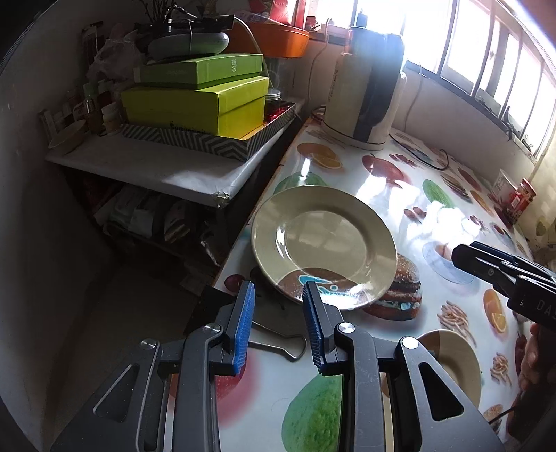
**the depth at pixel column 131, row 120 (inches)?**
12.8 inches, roughly.

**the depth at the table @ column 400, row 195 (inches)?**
11.3 inches, roughly.

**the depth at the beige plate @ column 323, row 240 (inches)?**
8.3 inches, roughly.

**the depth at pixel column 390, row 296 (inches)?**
7.3 inches, roughly.

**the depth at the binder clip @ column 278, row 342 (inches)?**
6.0 inches, roughly.

